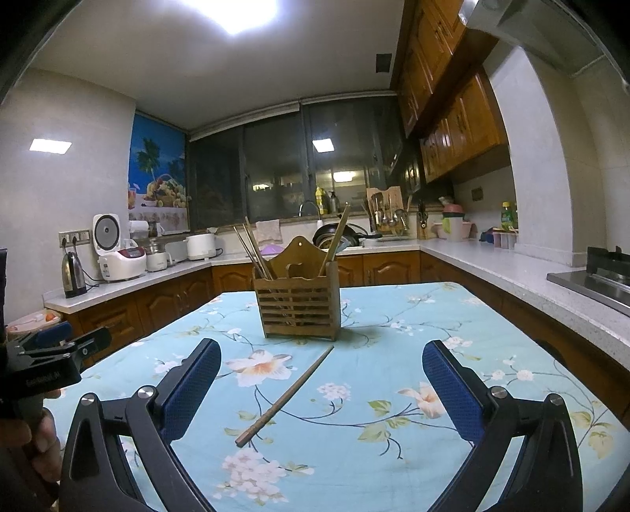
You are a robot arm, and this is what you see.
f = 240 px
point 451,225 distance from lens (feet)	4.4
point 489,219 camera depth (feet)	4.3
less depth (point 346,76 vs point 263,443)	point 263,443
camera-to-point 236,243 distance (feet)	7.1
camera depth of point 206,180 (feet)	7.4
